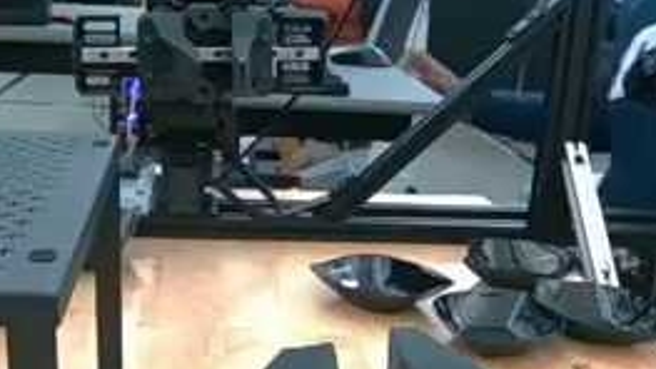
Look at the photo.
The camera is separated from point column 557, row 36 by 30.2 inches.
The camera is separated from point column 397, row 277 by 25.3 inches.
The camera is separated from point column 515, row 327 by 22.2 inches.
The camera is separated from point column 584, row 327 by 23.1 inches.
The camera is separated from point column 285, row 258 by 28.1 inches.
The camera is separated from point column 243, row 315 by 23.2 inches.
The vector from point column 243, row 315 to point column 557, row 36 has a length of 15.8 inches.
